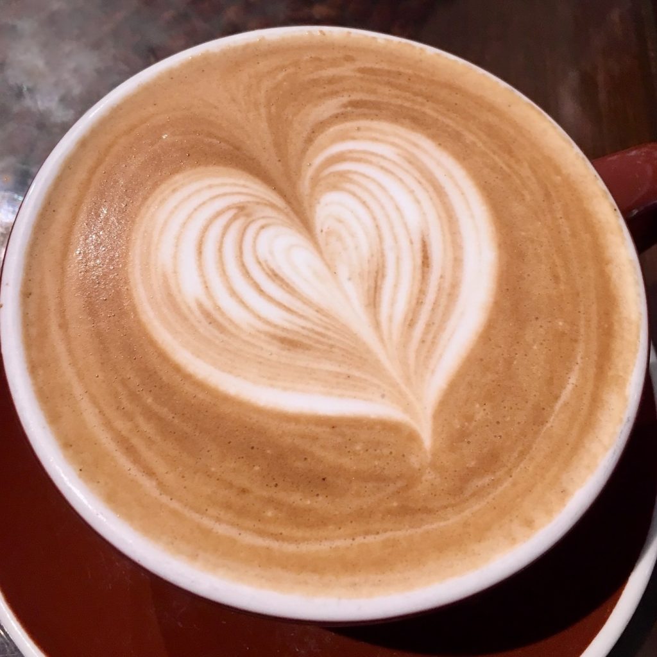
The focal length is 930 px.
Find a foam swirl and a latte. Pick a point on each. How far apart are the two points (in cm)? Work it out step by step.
Foam swirl: at (322, 276), depth ≈ 14.2 cm
Latte: at (330, 316), depth ≈ 13.8 cm
Difference in the image plane ≈ 0.6 cm
Depth difference = 14.2 − 13.8 = 0.4 cm
Distance = √(difference in the image plane² + depth difference²) = √(0.6² + 0.4²) = 0.7 cm
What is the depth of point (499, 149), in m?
0.15
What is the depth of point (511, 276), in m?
0.14
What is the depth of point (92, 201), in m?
0.14
